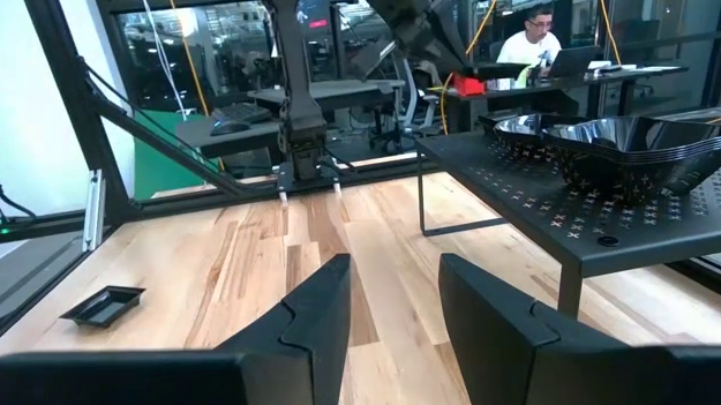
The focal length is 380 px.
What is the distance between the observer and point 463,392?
277 millimetres

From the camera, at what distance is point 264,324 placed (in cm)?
6.5

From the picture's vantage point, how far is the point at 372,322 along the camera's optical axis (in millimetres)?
366

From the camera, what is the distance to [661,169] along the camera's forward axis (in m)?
0.21

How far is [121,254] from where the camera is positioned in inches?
23.01

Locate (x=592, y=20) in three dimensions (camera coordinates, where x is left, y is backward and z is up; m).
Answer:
(-1.877, -2.982, 1.476)

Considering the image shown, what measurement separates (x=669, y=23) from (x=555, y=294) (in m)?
4.23

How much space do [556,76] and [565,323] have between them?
3.03 metres

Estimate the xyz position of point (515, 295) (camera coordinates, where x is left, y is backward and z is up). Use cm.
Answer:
(-3.2, -7.5, -1.9)

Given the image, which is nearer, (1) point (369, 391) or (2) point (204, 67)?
(1) point (369, 391)

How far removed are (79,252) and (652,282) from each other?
782 mm

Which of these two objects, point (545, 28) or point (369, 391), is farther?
point (545, 28)

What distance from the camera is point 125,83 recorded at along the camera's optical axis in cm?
281.1

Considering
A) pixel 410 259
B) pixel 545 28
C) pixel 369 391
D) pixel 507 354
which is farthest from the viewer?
pixel 545 28

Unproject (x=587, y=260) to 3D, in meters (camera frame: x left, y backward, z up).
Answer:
(-0.114, -0.183, -0.029)

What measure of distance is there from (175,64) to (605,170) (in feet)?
10.96

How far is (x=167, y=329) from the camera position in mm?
392

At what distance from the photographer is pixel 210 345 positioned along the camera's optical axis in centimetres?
36.1

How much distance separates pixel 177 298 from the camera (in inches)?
17.63

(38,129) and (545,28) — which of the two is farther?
(545,28)

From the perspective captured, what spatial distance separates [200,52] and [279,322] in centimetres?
344.2

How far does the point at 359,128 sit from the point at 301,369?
325.6cm

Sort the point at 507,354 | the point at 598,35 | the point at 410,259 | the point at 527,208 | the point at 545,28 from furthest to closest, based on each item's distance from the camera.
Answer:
the point at 598,35
the point at 545,28
the point at 410,259
the point at 527,208
the point at 507,354
